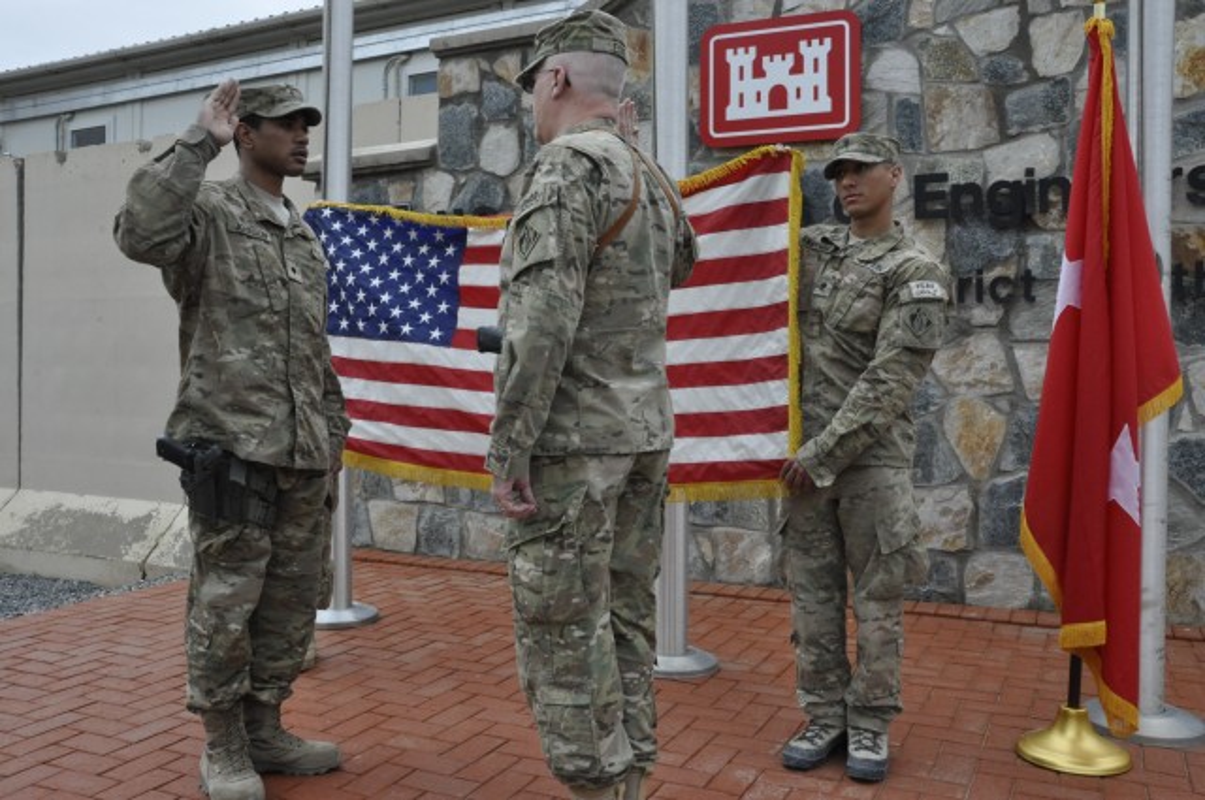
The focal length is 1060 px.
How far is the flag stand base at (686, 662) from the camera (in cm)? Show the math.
Edges: (654, 669), (718, 661)
Real size ≈ 24.8 cm
Size in pixels = √((718 - 654)² + (669 - 661)²) = 64 px
Distance from the camera = focal length · real size / size in pixels = 1060 · 24.8 / 64 = 410.8 cm
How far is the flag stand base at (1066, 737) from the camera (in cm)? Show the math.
Edges: (1016, 744), (1131, 759)
Real size ≈ 34.5 cm
Size in pixels = √((1131 - 1016)² + (759 - 744)²) = 116 px
Distance from the camera = focal length · real size / size in pixels = 1060 · 34.5 / 116 = 315.3 cm
